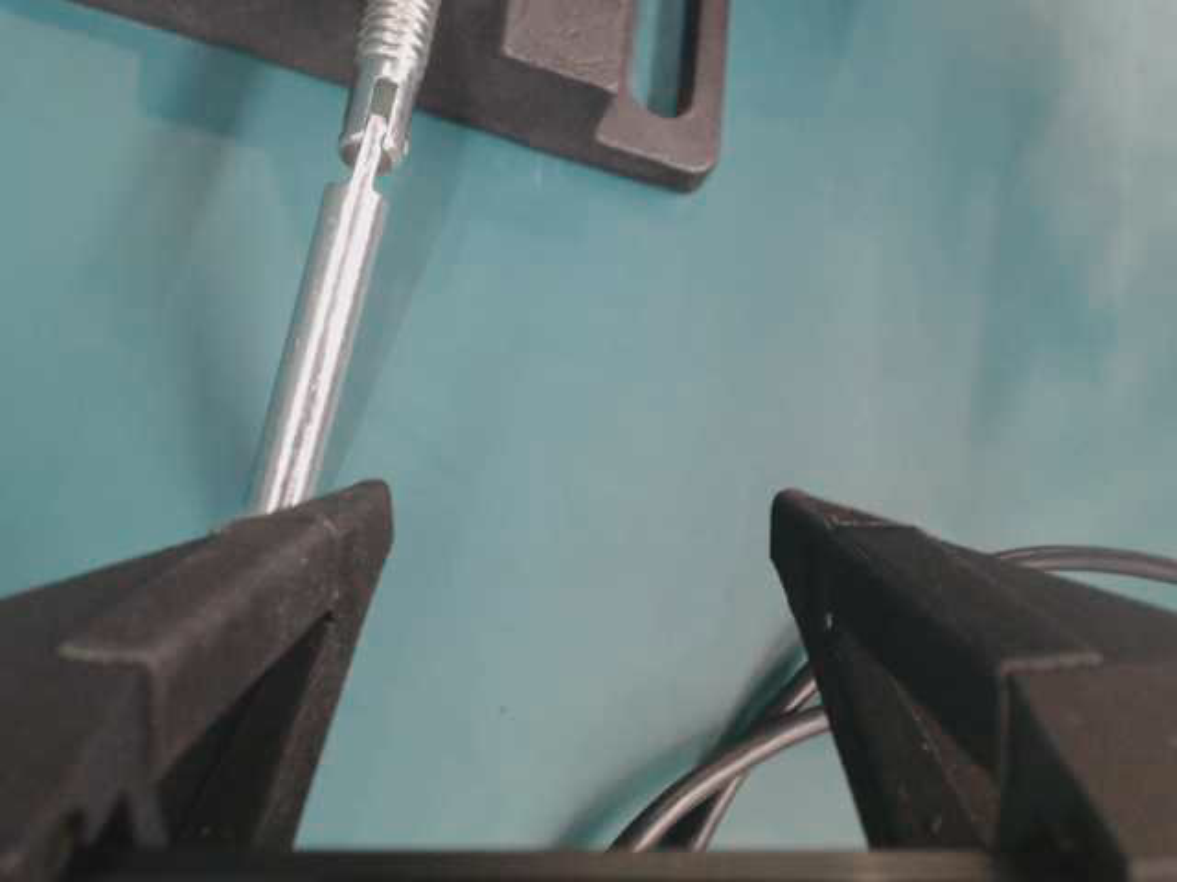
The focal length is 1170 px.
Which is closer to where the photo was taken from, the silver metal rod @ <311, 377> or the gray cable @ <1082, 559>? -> silver metal rod
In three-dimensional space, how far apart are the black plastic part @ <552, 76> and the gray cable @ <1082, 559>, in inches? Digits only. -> 6.3
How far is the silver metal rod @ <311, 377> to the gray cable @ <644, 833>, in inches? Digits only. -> 3.9
